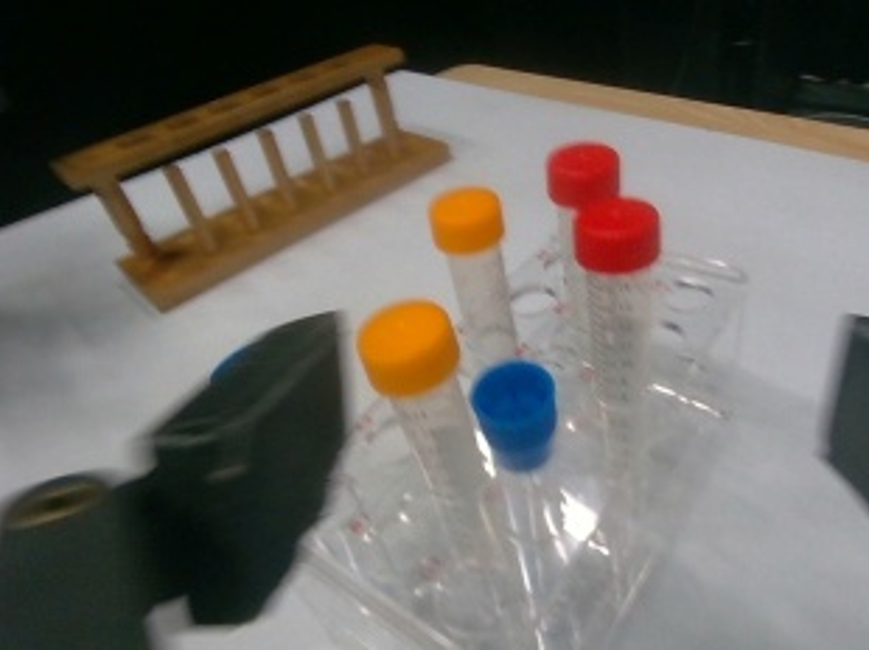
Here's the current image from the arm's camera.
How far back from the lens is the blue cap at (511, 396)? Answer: 0.116 m
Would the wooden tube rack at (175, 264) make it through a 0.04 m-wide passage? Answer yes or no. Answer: no
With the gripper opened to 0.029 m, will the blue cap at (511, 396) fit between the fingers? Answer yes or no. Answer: yes
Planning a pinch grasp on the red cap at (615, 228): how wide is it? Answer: 0.019 m
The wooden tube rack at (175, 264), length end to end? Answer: 0.206 m
